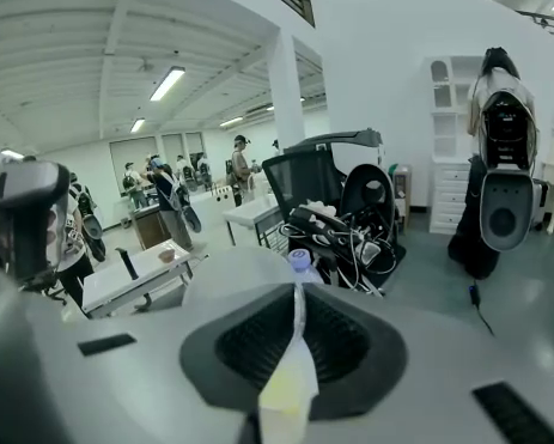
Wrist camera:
Estimate how far from the lens the point at (146,271) is. Answer: 95.1cm
Pick the farther one: the point at (175,104) or the point at (330,178). Answer: the point at (175,104)
Distance, the point at (382,200) to the point at (376,150)? Answer: 44.8cm
